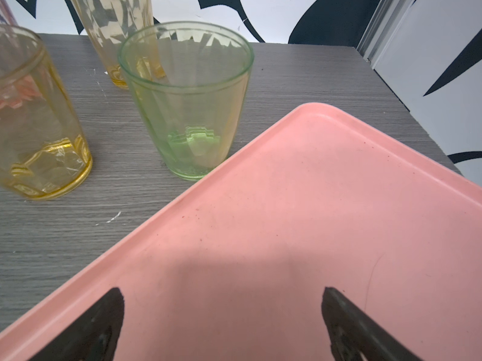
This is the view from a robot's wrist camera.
Q1. Estimate how far from the lens the salmon-pink tray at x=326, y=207 is.
(1) 175 mm
(2) 81 mm
(3) 38 mm
(4) 377 mm
A1. (1) 175 mm

Q2. Is the arm lined up on the salmon-pink tray, give or take 50 mm?
(1) Yes
(2) No
A2. (2) No

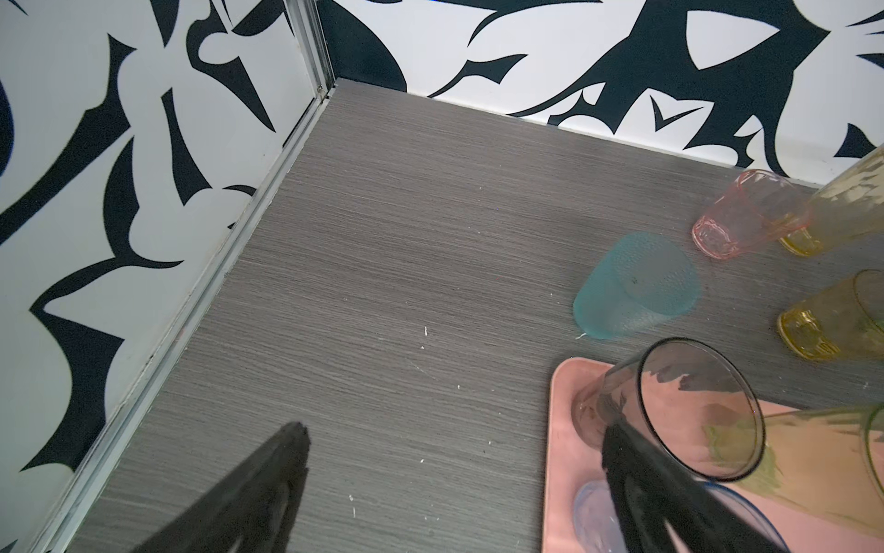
Q3. Estimate how far from the lens the short green faceted tumbler is.
(1) 447 mm
(2) 656 mm
(3) 305 mm
A3. (3) 305 mm

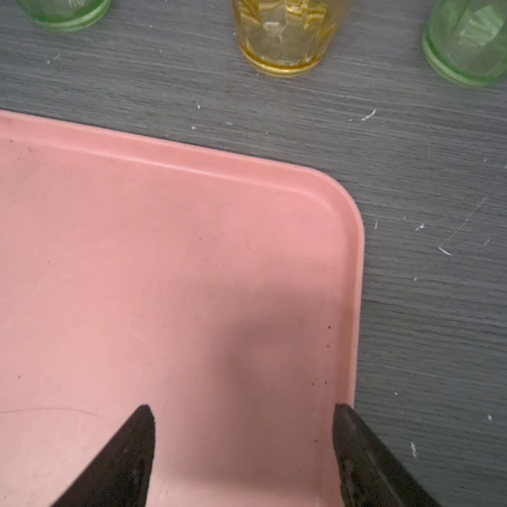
Q4. Estimate how far from the lens the salmon-pink tray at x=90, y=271 is.
(1) 97 mm
(2) 63 mm
(3) 147 mm
(4) 224 mm
A4. (3) 147 mm

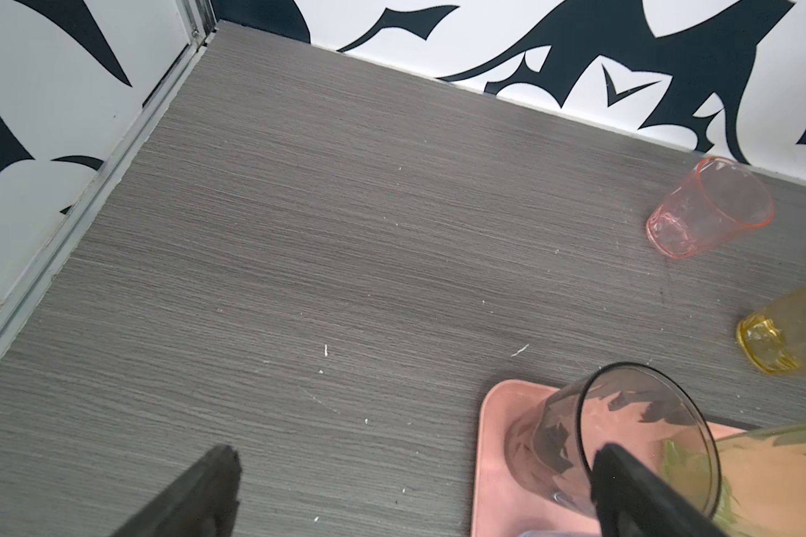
Q5. Estimate how far from the lens the salmon-pink tray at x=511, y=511 is.
(1) 89 mm
(2) 555 mm
(3) 163 mm
(4) 301 mm
A5. (4) 301 mm

